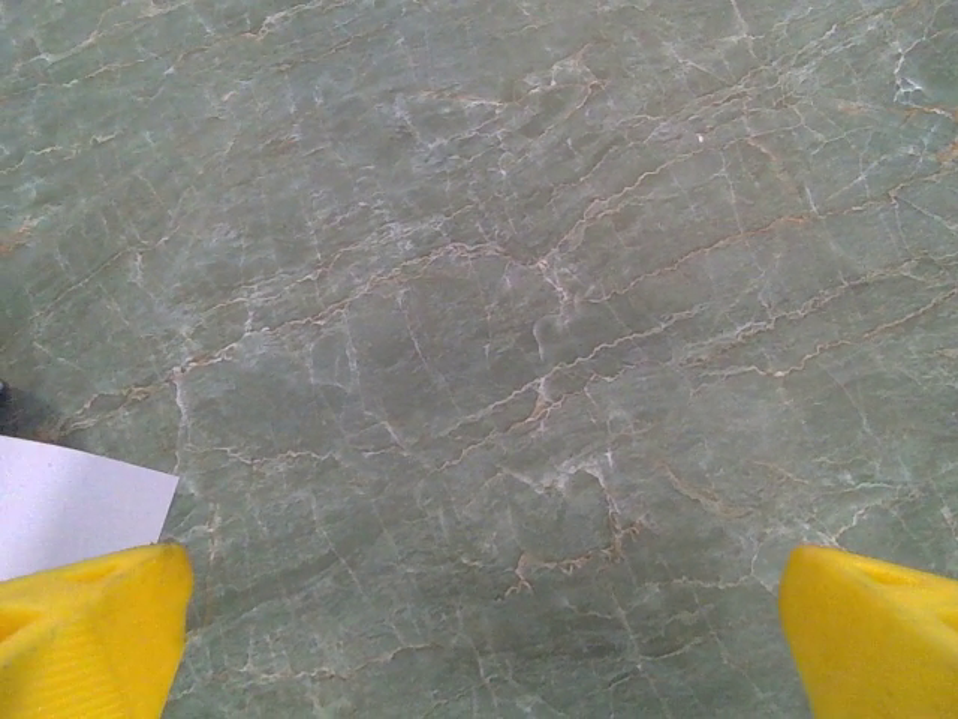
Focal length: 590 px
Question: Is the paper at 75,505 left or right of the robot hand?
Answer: Confirmed: left.

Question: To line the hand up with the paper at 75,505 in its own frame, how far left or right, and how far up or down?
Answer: Shift 15.2 cm to the left and 7.2 cm down.

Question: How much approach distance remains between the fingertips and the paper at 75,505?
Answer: Approx. 10.0 cm.

